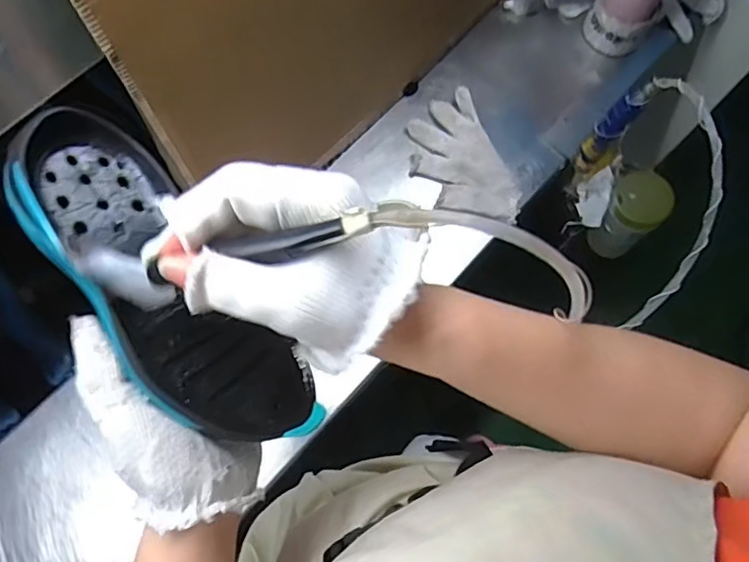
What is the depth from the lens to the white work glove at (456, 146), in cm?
71.7
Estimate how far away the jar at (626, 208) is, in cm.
81.5
